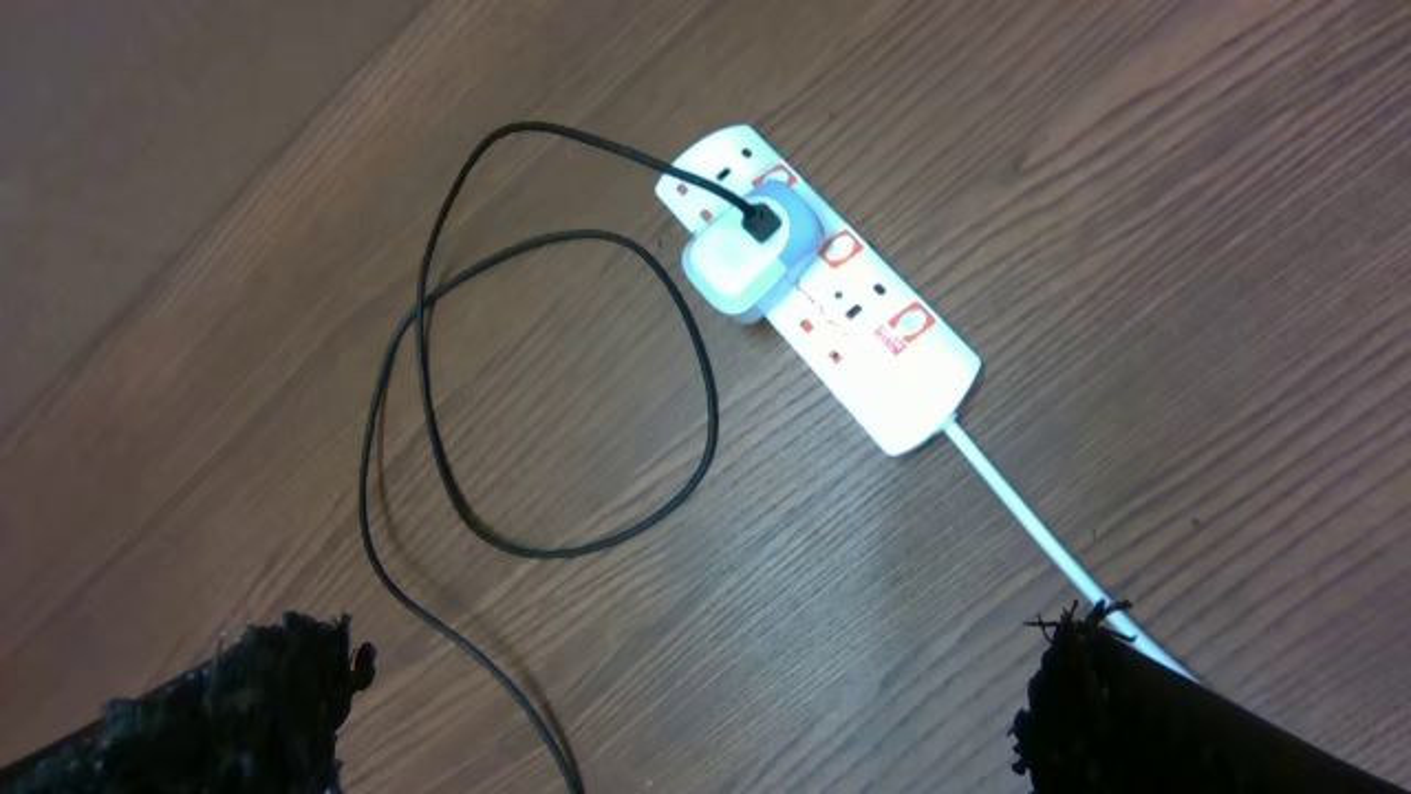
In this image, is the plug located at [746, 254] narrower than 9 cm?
Yes
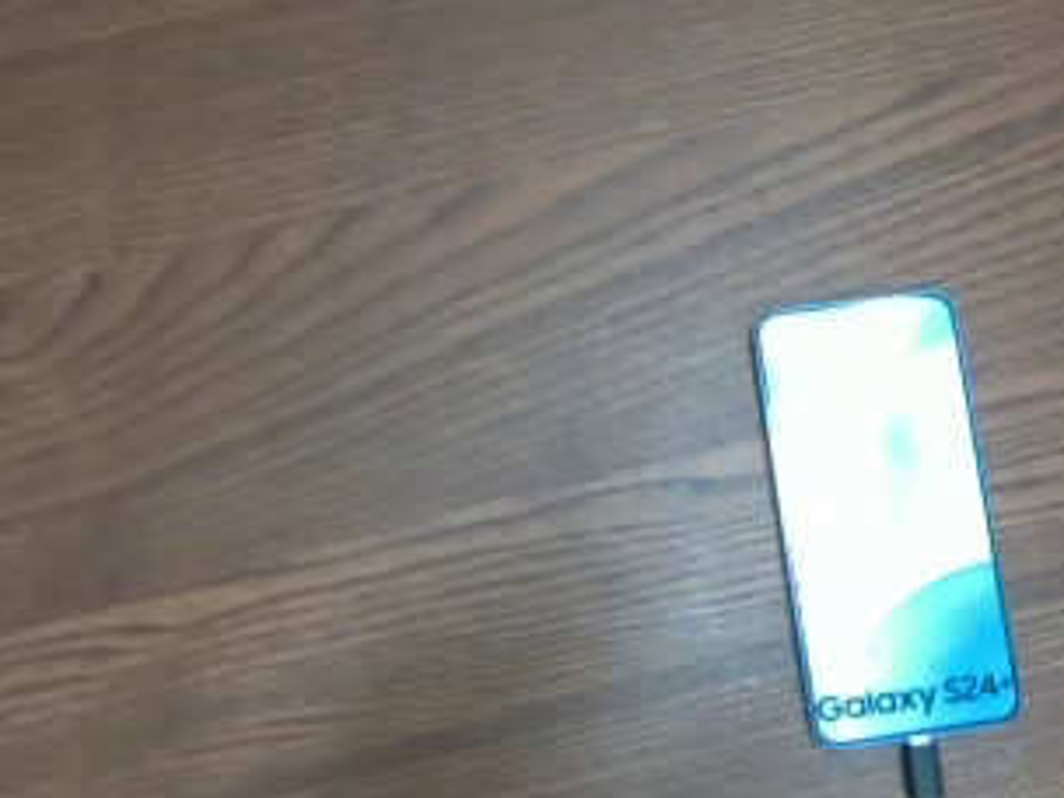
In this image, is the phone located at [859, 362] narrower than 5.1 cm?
No
